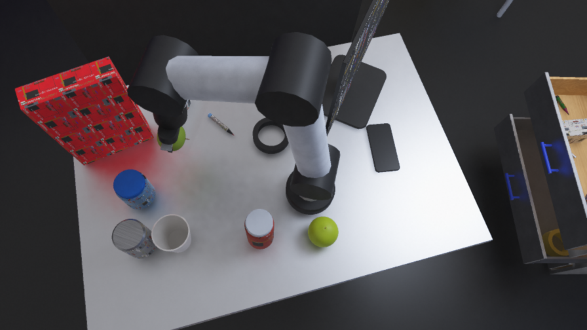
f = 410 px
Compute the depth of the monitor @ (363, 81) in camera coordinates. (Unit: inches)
48.0in.
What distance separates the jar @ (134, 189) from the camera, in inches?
38.0in.
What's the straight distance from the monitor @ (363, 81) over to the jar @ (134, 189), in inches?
27.9in.
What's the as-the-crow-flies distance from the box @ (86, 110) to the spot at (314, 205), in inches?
22.7in.
